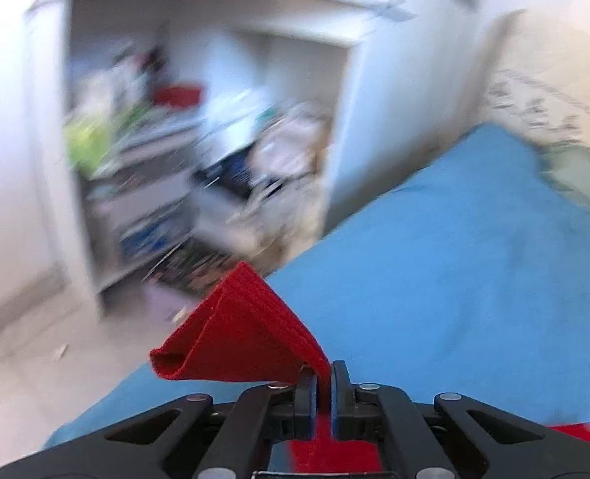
In terms of distance to the camera, between the spot at (x=219, y=244) and the spot at (x=295, y=154) the larger belongs to the spot at (x=219, y=244).
The difference in camera distance, the spot at (x=421, y=32) minus the spot at (x=300, y=306), is fifty-one centimetres.
Looking through the camera, the spot at (x=44, y=103) is about fifty-four centimetres away.
The depth gap between the spot at (x=481, y=254) and the farther spot at (x=549, y=113) is sixty-four centimetres.
Taking depth into account, the spot at (x=295, y=154) and the spot at (x=300, y=306) are fifty centimetres apart.
